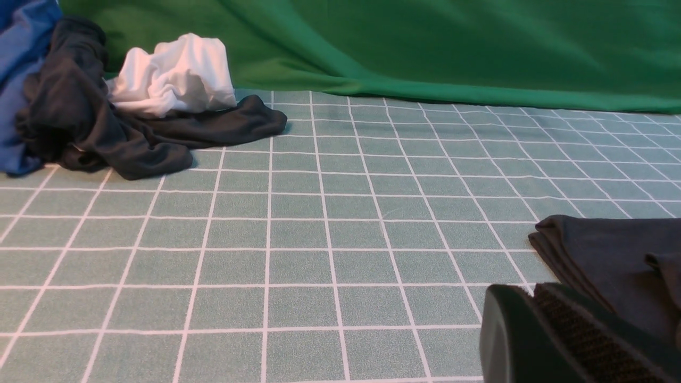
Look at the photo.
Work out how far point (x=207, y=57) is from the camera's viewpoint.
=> It's 49.0 centimetres away.
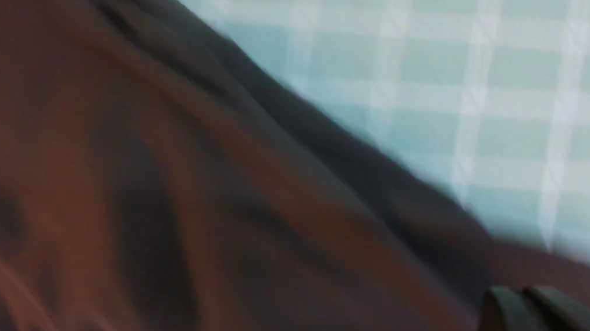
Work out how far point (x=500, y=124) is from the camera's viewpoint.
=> It's 26.5 centimetres away.
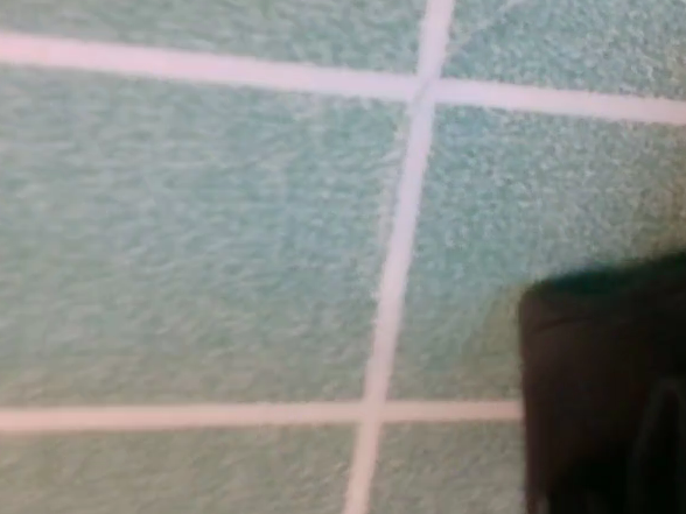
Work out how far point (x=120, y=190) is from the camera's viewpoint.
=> It's 10.9 centimetres away.
